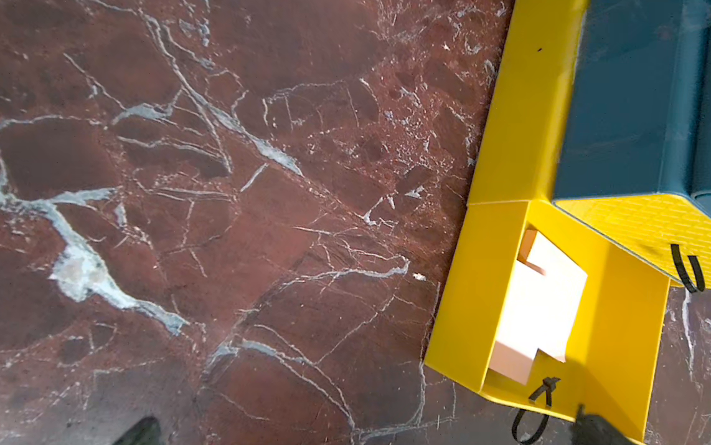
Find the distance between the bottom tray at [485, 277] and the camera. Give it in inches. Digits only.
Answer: 11
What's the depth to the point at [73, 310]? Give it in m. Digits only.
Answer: 0.21
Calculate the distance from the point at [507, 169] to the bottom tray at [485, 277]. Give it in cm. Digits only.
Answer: 7
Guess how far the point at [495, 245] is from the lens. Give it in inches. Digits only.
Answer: 11
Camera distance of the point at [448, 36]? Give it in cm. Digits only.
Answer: 32
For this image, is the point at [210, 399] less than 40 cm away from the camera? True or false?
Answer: True.
